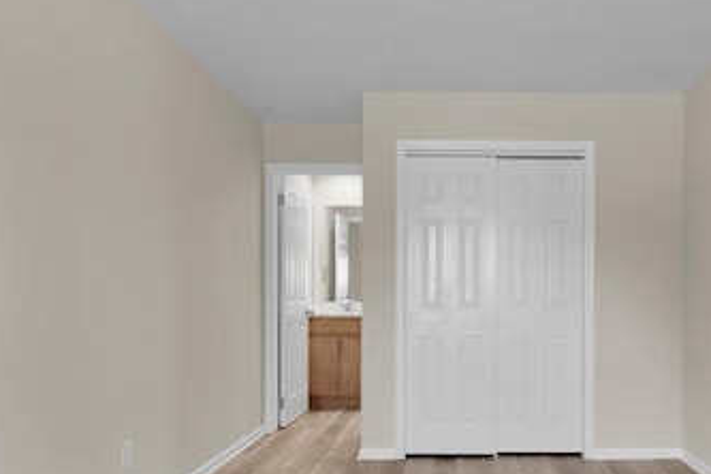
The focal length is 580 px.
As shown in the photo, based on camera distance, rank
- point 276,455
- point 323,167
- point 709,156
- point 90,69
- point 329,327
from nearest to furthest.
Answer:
point 90,69 → point 709,156 → point 276,455 → point 323,167 → point 329,327

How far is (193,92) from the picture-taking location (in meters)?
3.67

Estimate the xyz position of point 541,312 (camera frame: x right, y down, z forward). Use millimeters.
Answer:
(1277, 520, 3771)

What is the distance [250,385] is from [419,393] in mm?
1323

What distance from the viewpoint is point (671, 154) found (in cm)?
367

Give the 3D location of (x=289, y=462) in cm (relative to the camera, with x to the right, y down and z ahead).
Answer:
(-41, 148, 382)

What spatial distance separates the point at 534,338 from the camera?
3.77 m

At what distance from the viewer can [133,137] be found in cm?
300

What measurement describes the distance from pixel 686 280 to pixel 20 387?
356 centimetres

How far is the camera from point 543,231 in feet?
12.5

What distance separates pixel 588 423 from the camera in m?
3.58

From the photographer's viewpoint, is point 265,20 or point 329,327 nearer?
point 265,20

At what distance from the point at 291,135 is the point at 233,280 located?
134 cm

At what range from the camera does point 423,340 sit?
3.87 meters

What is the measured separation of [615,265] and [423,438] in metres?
1.75

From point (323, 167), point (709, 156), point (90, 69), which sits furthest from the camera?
point (323, 167)

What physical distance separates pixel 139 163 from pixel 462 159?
1.96 metres

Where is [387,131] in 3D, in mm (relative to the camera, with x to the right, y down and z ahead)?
(248, -693, 3995)

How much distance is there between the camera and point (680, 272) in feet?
11.7

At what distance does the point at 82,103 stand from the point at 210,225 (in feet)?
4.28

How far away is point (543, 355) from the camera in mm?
3751

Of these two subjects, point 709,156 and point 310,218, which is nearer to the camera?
point 709,156

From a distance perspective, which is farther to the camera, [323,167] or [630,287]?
[323,167]
